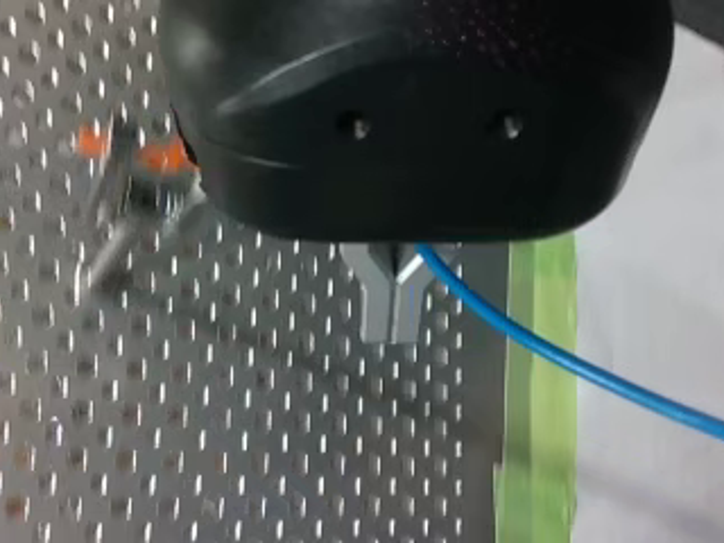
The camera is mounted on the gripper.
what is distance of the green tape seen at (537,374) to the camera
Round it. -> The camera is 40 centimetres from the green tape seen at (537,374).
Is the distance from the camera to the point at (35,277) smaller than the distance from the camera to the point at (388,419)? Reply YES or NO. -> YES.
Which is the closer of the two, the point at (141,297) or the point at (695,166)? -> Looks like the point at (141,297).
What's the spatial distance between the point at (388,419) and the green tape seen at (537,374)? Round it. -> It comes to 10 centimetres.
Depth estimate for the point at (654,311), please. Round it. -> Roughly 46 centimetres.
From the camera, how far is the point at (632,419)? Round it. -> Its depth is about 43 centimetres.
